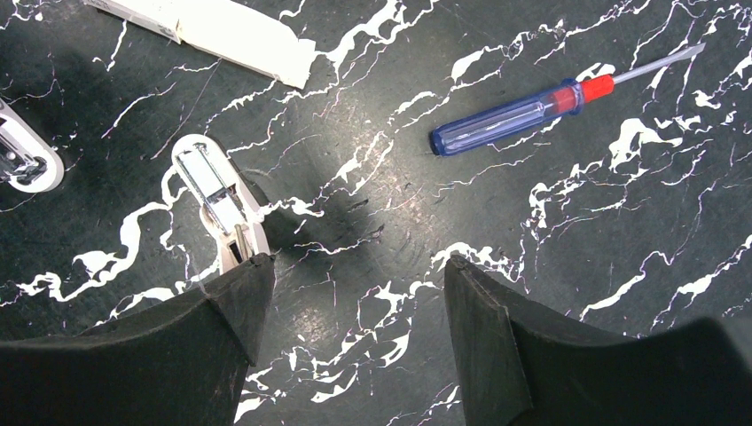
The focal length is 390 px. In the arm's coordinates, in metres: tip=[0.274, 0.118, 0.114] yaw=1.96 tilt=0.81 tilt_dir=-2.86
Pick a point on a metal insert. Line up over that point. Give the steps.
Metal insert: at (22, 164)
Going straight down, the gripper lands at: (344, 233)
Error right in the image: about -0.184 m
Error up in the image: about 0.044 m
Image right, in the arm's axes = (cos(yaw), sin(yaw)) = (cos(1.96), sin(1.96)) = (-0.379, 0.925)
Image up, in the arm's axes = (-sin(yaw), cos(yaw)) = (-0.925, -0.379)
Move = error right * image right + error up * image up = -0.184 * (-0.379, 0.925) + 0.044 * (-0.925, -0.379) = (0.029, -0.187) m
Goal = tip + move = (0.274, 0.118) + (0.029, -0.187) = (0.303, -0.069) m
Length of the move = sqrt(0.029^2 + (-0.187)^2) = 0.189 m
Lined up before the move (within 0.02 m)? 0.189 >= 0.02, so no
